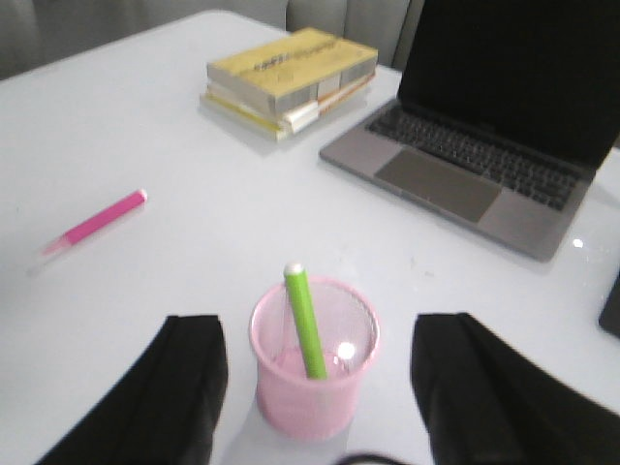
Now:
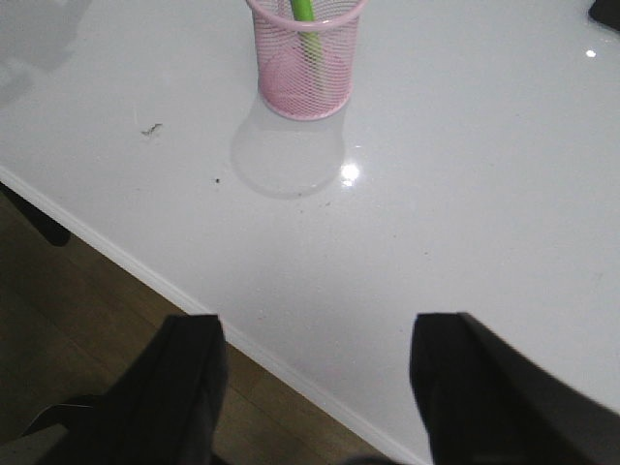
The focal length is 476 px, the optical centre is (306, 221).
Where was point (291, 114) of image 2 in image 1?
[289, 436]
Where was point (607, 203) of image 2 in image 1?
out of view
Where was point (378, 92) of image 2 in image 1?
[385, 408]
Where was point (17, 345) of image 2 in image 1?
out of view
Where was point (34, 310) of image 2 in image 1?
out of view
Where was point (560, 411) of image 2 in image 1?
on the gripper
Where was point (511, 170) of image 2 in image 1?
out of view
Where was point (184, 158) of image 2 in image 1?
out of view
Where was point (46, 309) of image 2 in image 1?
out of view
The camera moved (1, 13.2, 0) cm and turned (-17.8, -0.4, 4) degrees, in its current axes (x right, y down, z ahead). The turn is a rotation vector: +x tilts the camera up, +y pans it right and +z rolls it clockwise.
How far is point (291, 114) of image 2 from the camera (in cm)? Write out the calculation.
Match in image 1: (289, 436)
Lens distortion: small
Without the rotation = (289, 436) rotated by (17.8, 0.4, -4) degrees = (302, 276)
Disparity in y = 276 - 114 = 162 px
Pixels from centre = 276 - 221 = 55 px
Depth = (focal length × move down - pixels from centre × move ahead) / disparity = (476 × 13.2 - 55 × 0) / 162 = (6283.2 - 0) / 162 = 6283.2 / 162 = 38.8 cm
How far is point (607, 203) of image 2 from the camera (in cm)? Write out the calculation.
Match in image 1: out of view, so can't triangulate
Depth by eye ≈ 36.8 cm
